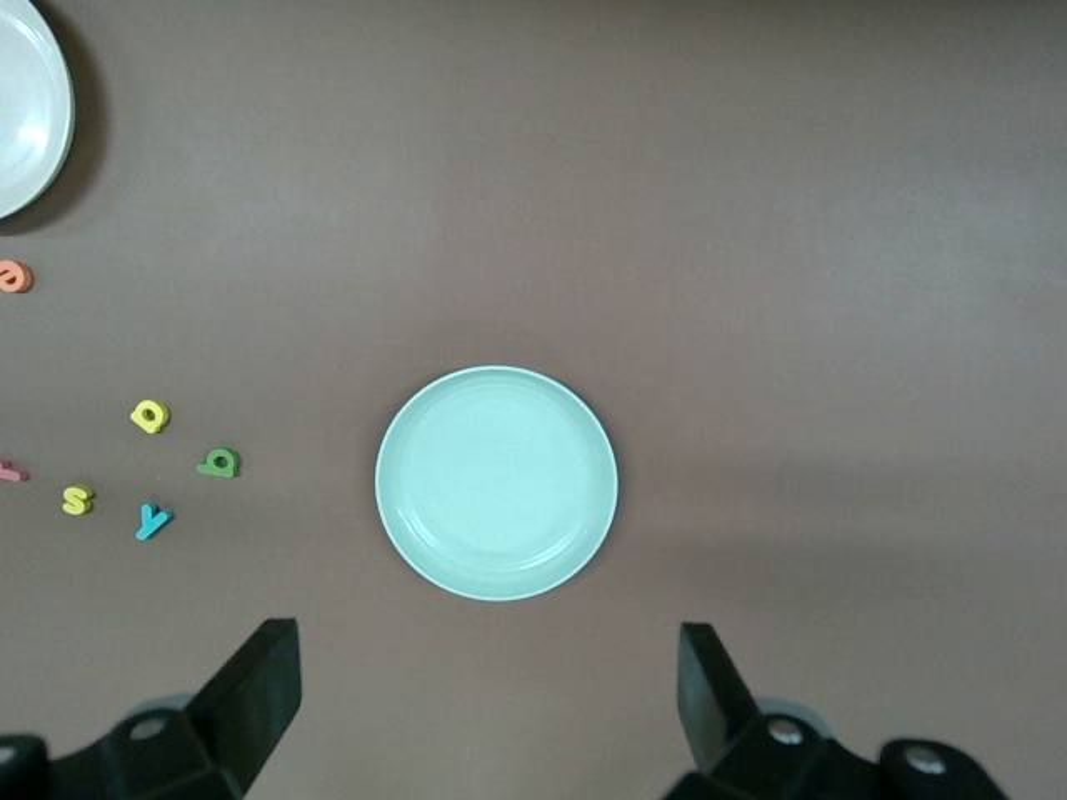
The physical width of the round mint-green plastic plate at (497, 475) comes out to 19.9 centimetres.
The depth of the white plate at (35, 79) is 50.2 centimetres.
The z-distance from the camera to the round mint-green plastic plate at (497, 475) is 54.9 centimetres.
